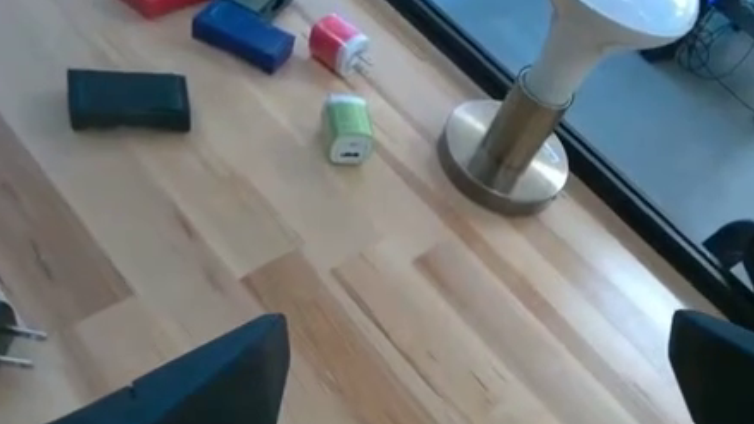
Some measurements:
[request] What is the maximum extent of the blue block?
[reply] 6.5 cm.
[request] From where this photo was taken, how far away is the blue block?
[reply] 38.4 cm.
